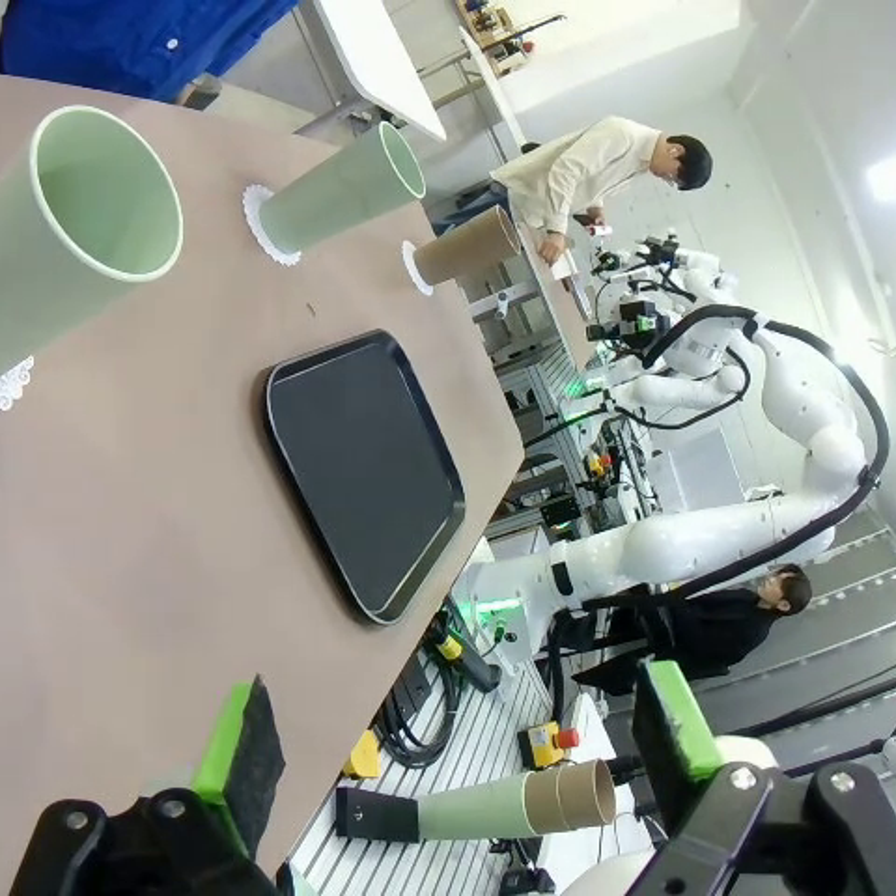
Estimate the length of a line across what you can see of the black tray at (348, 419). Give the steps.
True size ≈ 25.8 cm
Edge pixels: (315, 353), (424, 576)
Size in pixels = sqrt((424 - 315)^2 + (576 - 353)^2) = 248 px
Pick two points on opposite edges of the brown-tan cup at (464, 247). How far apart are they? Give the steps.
True size ≈ 7.4 cm
Edge pixels: (457, 229), (475, 272)
Size in pixels = sqrt((475 - 457)^2 + (272 - 229)^2) = 47 px
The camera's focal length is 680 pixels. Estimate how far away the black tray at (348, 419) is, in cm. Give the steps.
Distance = focal length * true size / size in pixels = 680 * 25.8 / 248 = 70.7 cm
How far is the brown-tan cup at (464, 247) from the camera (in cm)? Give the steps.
Distance = focal length * true size / size in pixels = 680 * 7.4 / 47 = 107.1 cm
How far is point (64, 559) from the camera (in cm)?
32.9
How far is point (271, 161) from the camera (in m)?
0.696
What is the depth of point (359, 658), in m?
0.563
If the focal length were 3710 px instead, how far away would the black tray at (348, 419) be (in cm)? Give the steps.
Distance = focal length * true size / size in pixels = 3710 * 25.8 / 248 = 386.0 cm
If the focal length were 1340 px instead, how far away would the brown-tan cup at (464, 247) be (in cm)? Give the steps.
Distance = focal length * true size / size in pixels = 1340 * 7.4 / 47 = 211.0 cm
